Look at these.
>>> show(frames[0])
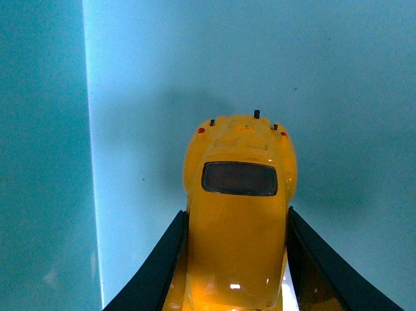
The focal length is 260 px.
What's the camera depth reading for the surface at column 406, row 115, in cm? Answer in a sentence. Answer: The surface at column 406, row 115 lies at roughly 12.2 cm from the camera.
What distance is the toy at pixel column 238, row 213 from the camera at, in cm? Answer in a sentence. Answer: The z-distance from the camera to the toy at pixel column 238, row 213 is 8.2 cm.
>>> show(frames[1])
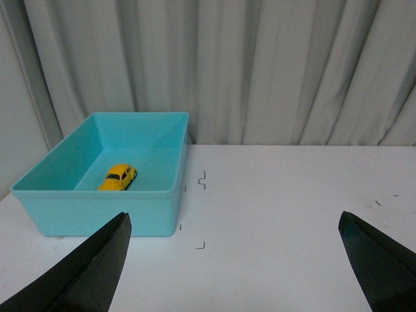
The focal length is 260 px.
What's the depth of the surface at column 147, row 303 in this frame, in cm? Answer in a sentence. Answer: The range from the camera to the surface at column 147, row 303 is 33.2 cm.
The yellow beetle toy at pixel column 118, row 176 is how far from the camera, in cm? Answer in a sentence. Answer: From the lens, the yellow beetle toy at pixel column 118, row 176 is about 49.0 cm away.
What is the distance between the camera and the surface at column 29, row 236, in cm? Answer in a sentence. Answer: From where the picture was taken, the surface at column 29, row 236 is about 42.5 cm away.
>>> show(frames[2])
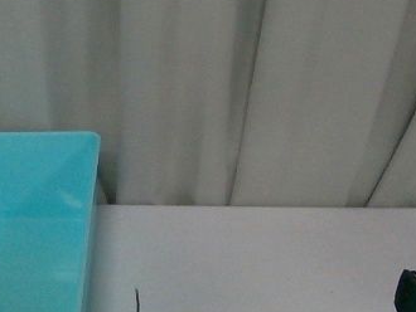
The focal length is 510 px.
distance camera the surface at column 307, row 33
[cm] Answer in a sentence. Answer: From where the picture was taken, the surface at column 307, row 33 is about 46.0 cm away.
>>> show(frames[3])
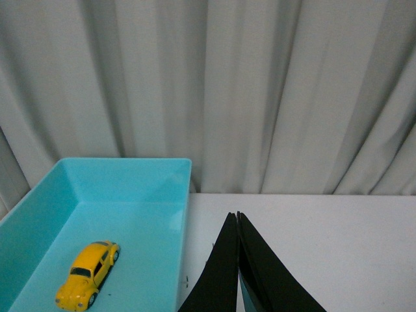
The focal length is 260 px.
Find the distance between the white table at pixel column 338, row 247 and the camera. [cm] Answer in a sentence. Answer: Relative to the camera, the white table at pixel column 338, row 247 sits at a depth of 44.5 cm.
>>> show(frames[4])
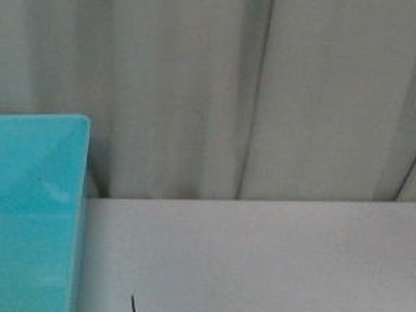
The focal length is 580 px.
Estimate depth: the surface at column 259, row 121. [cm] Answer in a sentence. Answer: The surface at column 259, row 121 appears at a camera distance of 52.4 cm.
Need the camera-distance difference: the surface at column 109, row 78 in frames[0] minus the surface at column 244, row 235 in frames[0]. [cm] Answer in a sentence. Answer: The offset in depth of the surface at column 109, row 78 in frames[0] relative to the surface at column 244, row 235 in frames[0] is 6.3 cm.
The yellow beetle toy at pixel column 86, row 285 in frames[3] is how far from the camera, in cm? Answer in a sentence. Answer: From where the picture was taken, the yellow beetle toy at pixel column 86, row 285 in frames[3] is about 33.9 cm away.
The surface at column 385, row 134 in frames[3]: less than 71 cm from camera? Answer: yes
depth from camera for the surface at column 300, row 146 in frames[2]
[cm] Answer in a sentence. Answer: The scene depth at the surface at column 300, row 146 in frames[2] is 53.5 cm.
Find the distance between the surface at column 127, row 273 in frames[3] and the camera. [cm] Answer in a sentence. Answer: The z-distance from the camera to the surface at column 127, row 273 in frames[3] is 38.7 cm.
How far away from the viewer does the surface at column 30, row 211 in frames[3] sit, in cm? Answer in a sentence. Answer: By my estimate, the surface at column 30, row 211 in frames[3] is 38.6 cm from the camera.
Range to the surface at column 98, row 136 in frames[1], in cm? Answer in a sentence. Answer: The surface at column 98, row 136 in frames[1] appears at a camera distance of 62.7 cm.
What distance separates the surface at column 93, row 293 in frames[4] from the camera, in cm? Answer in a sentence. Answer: The distance from the camera to the surface at column 93, row 293 in frames[4] is 44.9 cm.
